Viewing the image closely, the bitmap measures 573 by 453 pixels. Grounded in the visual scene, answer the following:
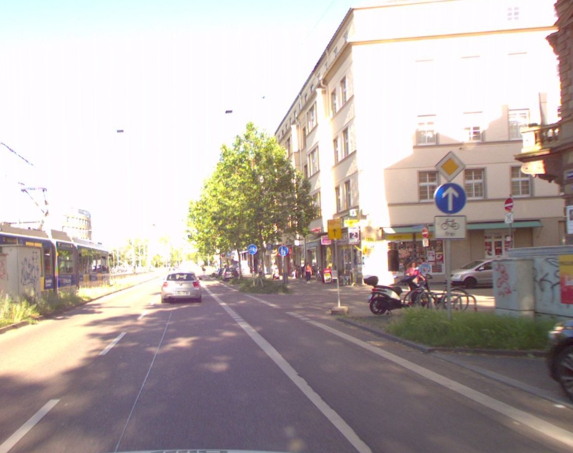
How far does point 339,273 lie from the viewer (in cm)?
3627

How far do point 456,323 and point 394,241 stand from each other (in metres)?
23.0

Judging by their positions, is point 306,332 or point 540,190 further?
point 540,190

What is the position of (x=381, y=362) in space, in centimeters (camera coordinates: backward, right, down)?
(-778, 137, 206)

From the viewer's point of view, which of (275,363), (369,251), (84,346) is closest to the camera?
(275,363)

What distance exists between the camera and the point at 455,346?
8840 millimetres

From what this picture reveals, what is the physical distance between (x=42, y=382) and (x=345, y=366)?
170 inches

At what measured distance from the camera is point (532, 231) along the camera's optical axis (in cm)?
3302

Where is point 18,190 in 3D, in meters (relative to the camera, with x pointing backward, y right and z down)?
(-21.60, -12.97, -1.79)

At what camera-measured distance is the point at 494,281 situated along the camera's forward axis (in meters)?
11.0

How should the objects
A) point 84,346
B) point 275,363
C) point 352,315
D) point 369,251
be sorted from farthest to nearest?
1. point 369,251
2. point 352,315
3. point 84,346
4. point 275,363

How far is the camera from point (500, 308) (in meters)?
10.8

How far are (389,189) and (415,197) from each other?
5.38 ft

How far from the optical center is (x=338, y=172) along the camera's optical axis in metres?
36.1

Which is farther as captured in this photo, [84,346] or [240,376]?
[84,346]

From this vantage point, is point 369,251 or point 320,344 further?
point 369,251

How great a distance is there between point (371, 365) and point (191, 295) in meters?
13.3

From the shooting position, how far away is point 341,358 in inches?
316

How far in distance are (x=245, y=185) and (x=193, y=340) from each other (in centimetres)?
2151

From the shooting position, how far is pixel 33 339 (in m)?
9.39

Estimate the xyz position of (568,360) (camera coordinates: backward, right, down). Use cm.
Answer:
(-582, 287, 142)

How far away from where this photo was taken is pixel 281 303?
20.6 metres

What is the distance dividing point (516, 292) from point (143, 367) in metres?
7.24
